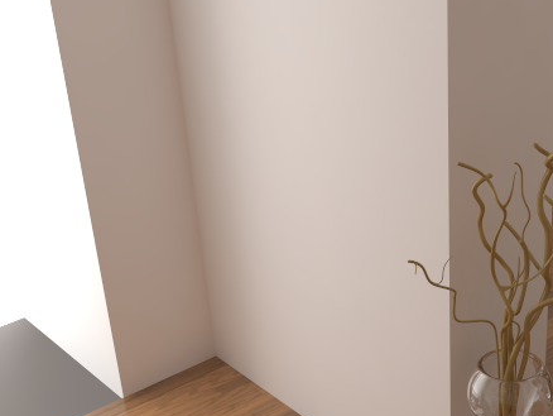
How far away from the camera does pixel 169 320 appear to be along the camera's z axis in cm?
356

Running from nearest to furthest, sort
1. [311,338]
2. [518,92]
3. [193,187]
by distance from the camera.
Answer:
[518,92] → [311,338] → [193,187]

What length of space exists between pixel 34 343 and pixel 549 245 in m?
2.31

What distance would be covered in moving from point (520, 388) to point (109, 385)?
157 cm

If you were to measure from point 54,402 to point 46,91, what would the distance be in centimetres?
149

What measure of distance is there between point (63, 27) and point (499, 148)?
1233 millimetres

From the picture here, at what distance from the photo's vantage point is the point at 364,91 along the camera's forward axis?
2617 millimetres

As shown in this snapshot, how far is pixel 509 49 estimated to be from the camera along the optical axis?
2455mm

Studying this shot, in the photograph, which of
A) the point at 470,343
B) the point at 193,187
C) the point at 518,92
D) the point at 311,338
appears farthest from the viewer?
the point at 193,187

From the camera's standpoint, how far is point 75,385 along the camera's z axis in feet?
14.1

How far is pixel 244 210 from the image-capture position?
128 inches

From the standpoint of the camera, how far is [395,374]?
2.88 meters

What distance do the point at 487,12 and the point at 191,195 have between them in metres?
1.34

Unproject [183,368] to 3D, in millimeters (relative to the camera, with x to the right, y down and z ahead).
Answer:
(-302, 523, 3647)

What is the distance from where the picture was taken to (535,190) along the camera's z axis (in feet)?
8.73

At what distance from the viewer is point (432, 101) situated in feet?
7.98

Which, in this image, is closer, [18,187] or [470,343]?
[470,343]

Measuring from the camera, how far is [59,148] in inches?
130

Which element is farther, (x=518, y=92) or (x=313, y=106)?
(x=313, y=106)

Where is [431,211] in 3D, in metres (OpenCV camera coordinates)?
(0.35, 0.01, 2.55)

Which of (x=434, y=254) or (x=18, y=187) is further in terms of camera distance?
(x=18, y=187)

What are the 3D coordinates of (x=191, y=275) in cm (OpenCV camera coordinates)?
(-27, 21, 355)

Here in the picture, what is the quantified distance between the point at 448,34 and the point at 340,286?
87 cm
